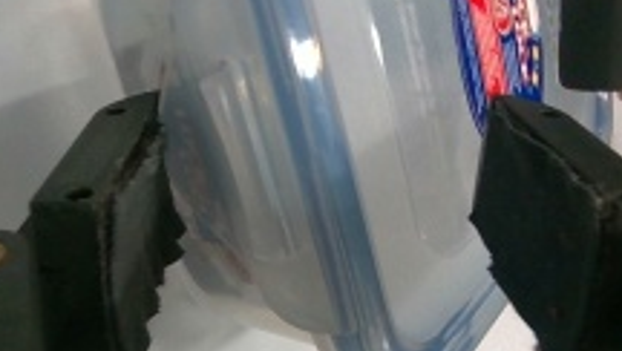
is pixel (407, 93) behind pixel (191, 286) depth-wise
nope

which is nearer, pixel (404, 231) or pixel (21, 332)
pixel (21, 332)

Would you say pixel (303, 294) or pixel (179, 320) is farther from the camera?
pixel (179, 320)

